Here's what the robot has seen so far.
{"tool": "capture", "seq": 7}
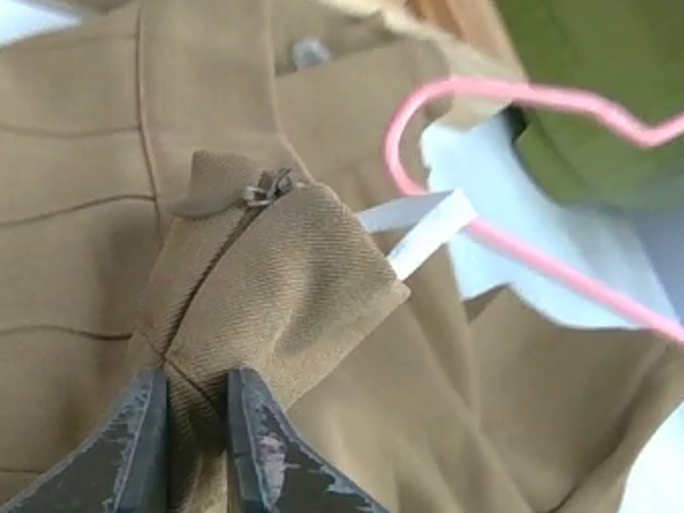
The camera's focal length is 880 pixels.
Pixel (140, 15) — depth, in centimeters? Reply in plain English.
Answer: The range from the camera to pixel (140, 15) is 29.7 centimetres.
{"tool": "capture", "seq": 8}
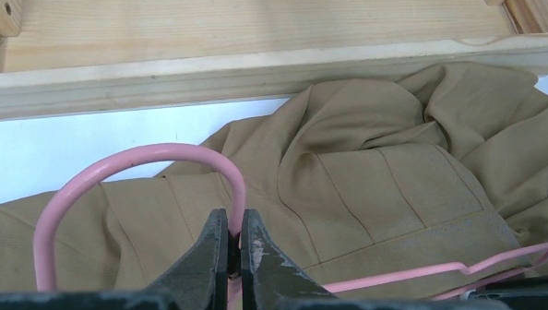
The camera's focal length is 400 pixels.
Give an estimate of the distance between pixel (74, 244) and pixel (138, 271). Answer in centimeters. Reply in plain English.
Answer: The distance from pixel (74, 244) to pixel (138, 271) is 5.5 centimetres.
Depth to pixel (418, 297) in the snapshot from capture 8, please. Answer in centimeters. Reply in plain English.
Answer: Pixel (418, 297) in the snapshot from capture 8 has a depth from the camera of 27.3 centimetres.
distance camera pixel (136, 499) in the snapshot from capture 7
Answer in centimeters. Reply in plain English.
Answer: The camera depth at pixel (136, 499) in the snapshot from capture 7 is 8.9 centimetres.
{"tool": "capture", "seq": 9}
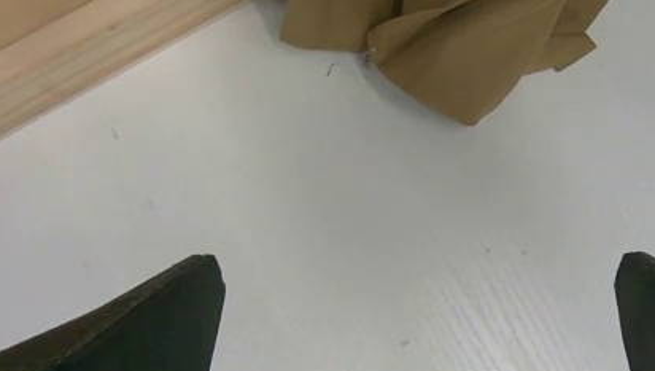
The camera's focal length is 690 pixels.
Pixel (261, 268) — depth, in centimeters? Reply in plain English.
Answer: From the lens, pixel (261, 268) is about 37.7 centimetres away.
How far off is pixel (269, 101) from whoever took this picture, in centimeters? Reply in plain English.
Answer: In camera coordinates, pixel (269, 101) has a depth of 39.5 centimetres.
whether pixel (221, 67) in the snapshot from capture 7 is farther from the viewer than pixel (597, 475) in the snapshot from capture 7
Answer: no
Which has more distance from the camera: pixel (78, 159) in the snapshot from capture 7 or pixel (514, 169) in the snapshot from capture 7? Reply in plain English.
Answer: Ranking pixel (514, 169) in the snapshot from capture 7 and pixel (78, 159) in the snapshot from capture 7 by depth, the farther comes out as pixel (514, 169) in the snapshot from capture 7.
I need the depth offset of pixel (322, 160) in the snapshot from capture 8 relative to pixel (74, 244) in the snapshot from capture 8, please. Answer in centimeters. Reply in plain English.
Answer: The depth of pixel (322, 160) in the snapshot from capture 8 exceeds that of pixel (74, 244) in the snapshot from capture 8 by 5.7 centimetres.
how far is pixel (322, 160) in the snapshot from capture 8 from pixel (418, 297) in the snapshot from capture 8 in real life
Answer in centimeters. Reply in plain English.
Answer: The Euclidean distance from pixel (418, 297) in the snapshot from capture 8 to pixel (322, 160) in the snapshot from capture 8 measures 12.3 centimetres.
